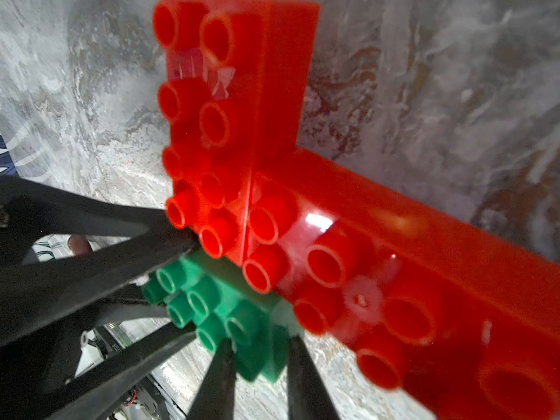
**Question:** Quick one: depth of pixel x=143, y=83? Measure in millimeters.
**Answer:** 142 mm

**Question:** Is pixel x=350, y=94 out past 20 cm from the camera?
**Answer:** no

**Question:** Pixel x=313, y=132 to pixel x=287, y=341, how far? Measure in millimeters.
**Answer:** 65 mm

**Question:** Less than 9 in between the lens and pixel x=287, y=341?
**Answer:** yes

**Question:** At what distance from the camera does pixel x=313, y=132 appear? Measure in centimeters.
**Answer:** 9.9 cm

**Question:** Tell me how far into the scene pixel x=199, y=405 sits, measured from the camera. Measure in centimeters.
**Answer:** 7.0 cm

